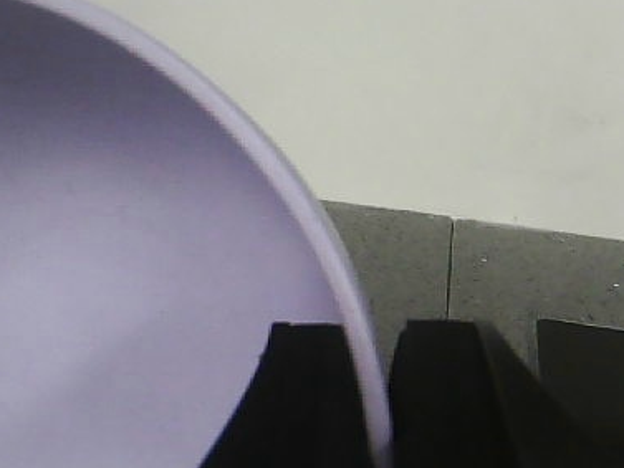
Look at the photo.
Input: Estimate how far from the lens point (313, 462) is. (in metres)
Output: It's roughly 0.086 m from the lens.
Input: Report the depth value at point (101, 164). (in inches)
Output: It's roughly 6.2 in from the lens.
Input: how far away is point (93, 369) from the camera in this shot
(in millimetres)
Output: 175 mm, roughly.
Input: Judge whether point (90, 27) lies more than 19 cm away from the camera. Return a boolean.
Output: false
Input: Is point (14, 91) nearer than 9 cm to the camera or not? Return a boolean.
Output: false
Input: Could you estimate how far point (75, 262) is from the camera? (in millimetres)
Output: Maybe 170 mm.
